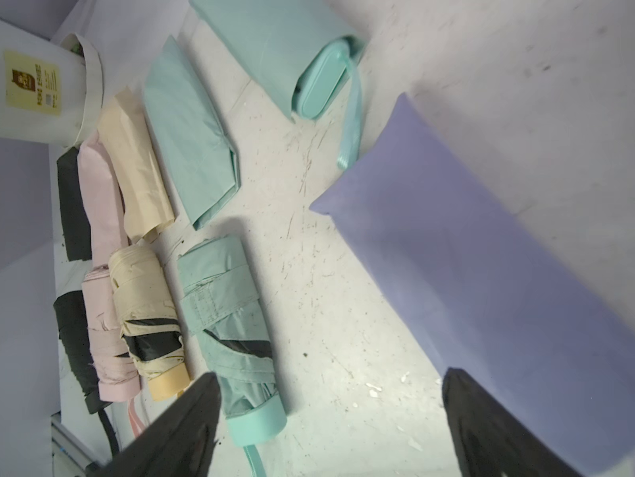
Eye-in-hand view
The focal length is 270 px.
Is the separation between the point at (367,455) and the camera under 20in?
Yes

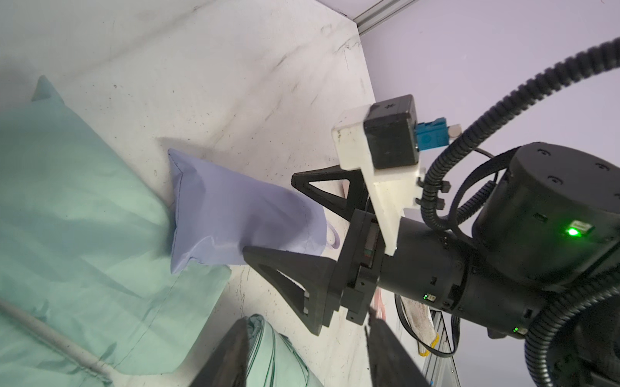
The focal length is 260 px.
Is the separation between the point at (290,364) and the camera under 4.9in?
No

